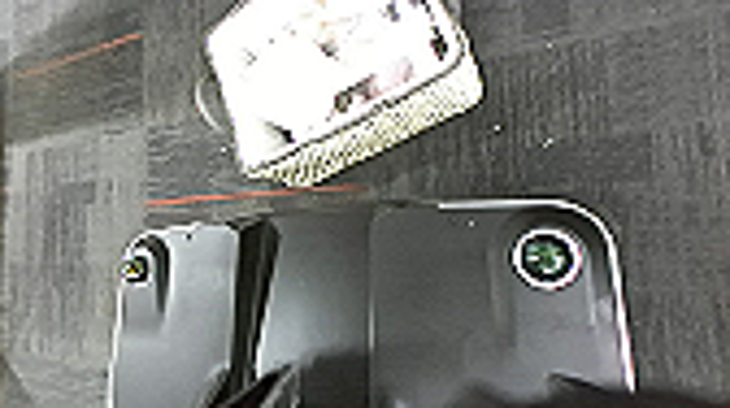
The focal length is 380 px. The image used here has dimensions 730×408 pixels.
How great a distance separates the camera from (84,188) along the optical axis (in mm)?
1060

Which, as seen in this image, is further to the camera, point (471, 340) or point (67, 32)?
point (67, 32)

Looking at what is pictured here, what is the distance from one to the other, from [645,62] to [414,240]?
46.2cm

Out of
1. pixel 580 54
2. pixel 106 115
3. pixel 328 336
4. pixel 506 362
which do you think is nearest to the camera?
pixel 506 362

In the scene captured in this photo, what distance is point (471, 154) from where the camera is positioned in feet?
2.117

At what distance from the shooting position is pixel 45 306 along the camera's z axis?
43.85 inches

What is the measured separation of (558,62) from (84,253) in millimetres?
1218

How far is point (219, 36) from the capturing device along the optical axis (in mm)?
668

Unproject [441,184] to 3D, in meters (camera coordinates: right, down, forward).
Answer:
(0.151, -0.040, 0.664)

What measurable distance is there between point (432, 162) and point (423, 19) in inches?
9.22

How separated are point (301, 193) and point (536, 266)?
0.524 m

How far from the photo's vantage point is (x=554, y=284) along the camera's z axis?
1.083 ft

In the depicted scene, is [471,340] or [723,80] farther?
[723,80]

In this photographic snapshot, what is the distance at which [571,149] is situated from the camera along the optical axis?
584 millimetres

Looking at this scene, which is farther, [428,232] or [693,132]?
[693,132]

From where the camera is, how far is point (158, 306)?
54.1 centimetres

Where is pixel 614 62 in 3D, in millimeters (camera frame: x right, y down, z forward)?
(390, -217, 564)

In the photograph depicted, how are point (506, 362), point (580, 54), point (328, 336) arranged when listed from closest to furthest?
1. point (506, 362)
2. point (328, 336)
3. point (580, 54)

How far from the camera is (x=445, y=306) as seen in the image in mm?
373

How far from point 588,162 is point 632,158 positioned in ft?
0.181

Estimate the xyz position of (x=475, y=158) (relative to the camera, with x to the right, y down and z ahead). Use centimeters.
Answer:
(20.5, -8.3, 64.2)

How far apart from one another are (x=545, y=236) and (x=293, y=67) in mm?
429

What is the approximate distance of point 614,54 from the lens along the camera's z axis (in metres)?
0.565
